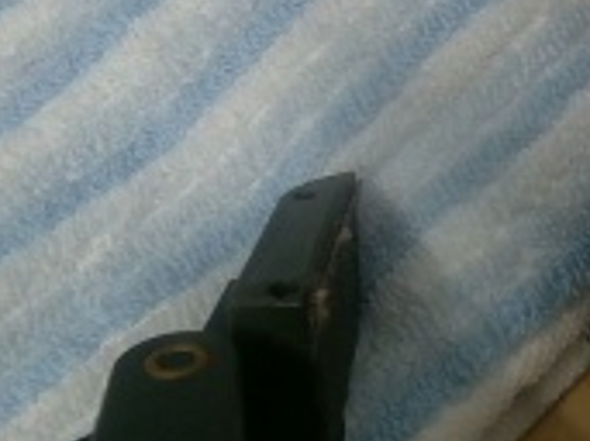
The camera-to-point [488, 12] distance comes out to 10.2 cm.
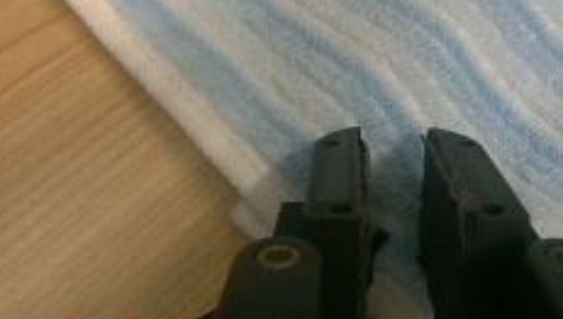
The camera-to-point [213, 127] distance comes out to 11.9 cm.
